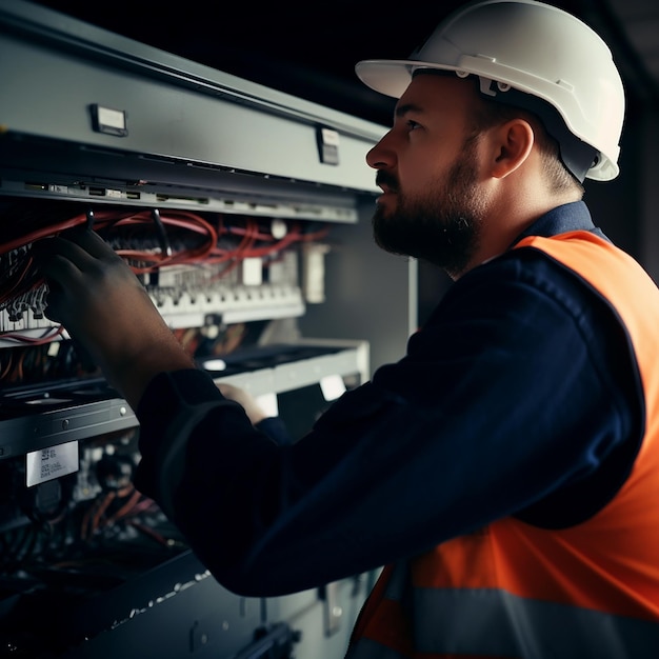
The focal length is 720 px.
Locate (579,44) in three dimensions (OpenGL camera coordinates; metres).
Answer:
(0.37, 0.42, -1.08)

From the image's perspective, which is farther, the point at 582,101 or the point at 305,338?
the point at 305,338

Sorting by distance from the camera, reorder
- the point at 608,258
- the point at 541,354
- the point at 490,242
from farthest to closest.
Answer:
the point at 490,242, the point at 608,258, the point at 541,354

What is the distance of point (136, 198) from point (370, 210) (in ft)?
2.81

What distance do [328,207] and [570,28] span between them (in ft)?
2.69

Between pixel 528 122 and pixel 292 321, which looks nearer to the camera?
pixel 528 122

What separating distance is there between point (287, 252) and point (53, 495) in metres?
0.92

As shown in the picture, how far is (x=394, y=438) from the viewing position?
752 millimetres

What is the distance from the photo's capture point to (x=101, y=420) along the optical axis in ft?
3.82

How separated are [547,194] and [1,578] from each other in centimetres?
112

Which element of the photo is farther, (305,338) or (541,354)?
(305,338)

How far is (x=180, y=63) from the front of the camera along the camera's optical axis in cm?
103

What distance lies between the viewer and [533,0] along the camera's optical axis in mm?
1201

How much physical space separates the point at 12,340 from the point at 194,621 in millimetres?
612

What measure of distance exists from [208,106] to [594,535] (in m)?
0.83

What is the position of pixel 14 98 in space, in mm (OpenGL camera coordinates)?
(-365, 267, -837)

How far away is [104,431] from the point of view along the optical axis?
1.17m

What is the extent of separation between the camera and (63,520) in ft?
4.77

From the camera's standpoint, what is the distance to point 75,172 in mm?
1044

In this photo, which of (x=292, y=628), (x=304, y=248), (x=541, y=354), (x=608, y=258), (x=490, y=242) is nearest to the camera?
(x=541, y=354)

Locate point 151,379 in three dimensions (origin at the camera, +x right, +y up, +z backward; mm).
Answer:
(-216, -60, -875)

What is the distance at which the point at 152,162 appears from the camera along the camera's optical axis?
113 centimetres

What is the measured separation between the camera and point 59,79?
0.90 metres
